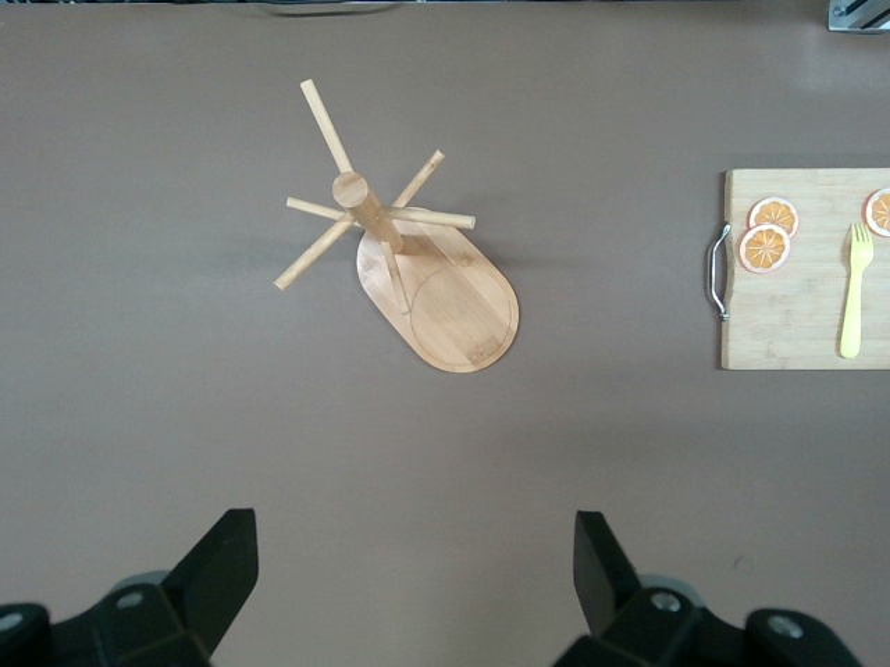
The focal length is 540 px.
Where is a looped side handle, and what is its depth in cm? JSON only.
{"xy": [725, 232], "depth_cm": 64.0}
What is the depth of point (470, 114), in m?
0.64
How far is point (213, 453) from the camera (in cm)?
66.2
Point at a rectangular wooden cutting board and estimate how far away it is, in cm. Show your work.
Pixel: (786, 311)
Opposite edges: (805, 170), (805, 368)
Size in the image = 368 - 170 = 198 px
True size ≈ 23.6 cm
Distance = focal length × true size / size in the image = 540 × 23.6 / 198 = 64.4 cm
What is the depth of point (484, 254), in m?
0.65
